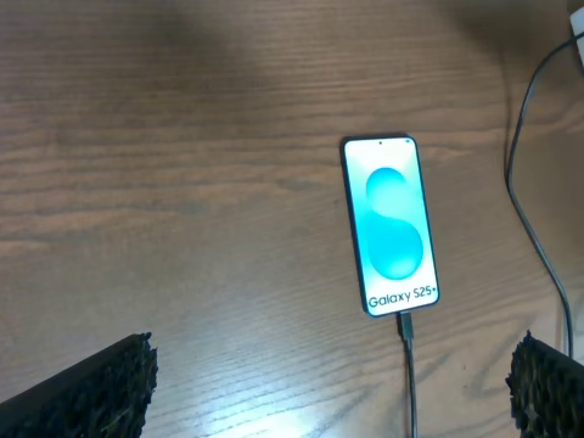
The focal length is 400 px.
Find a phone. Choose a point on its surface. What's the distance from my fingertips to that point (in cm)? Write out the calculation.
Where the fingertips would meet: at (332, 359), depth ≈ 9.5 cm
Phone: at (380, 157), depth ≈ 35.9 cm
Forward = object depth - fingertip depth = 35.9 - 9.5 = 26.4 cm
Right of the fingertips ≈ 4.1 cm
Down from the fingertips ≈ -9.0 cm
Straight-line distance = √(forward² + right² + down²) = √(26.4² + 4.1² + (-9.0)²) = 28.2 cm
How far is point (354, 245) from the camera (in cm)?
34.9
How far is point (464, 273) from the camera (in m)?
0.388
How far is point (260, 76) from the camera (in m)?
0.336
